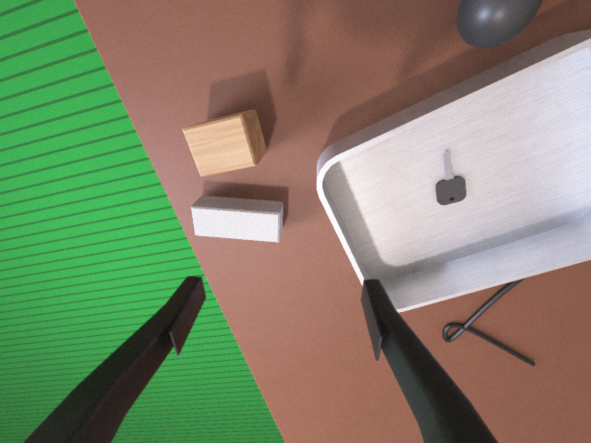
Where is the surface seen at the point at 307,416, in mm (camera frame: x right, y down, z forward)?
(20, 314, 427)

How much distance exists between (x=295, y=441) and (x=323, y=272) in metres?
0.376

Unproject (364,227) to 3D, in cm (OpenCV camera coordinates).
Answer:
(6.7, 0.6, 25.9)

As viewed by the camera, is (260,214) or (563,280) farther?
(563,280)

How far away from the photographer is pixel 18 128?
3.692 ft

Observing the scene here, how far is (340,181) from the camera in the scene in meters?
0.239

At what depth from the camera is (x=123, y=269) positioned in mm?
1446

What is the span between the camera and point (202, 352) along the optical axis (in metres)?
1.727

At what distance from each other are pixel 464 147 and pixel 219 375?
207.3 centimetres

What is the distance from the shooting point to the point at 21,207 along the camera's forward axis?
1.308m

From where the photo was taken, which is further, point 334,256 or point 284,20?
point 334,256

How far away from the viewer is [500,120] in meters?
0.207

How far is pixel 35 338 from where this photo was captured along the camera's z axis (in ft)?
5.866

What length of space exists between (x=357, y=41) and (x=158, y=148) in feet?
0.614

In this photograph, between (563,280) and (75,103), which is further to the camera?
(75,103)

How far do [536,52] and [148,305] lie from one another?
1.833m

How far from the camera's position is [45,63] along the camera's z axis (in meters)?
1.000

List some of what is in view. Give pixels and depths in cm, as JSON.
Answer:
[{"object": "block", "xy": [238, 218], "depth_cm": 23.6}, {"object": "ball", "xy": [494, 20], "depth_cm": 15.2}, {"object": "key", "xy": [450, 185], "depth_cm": 23.0}, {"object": "tray", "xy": [500, 166], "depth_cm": 22.3}]
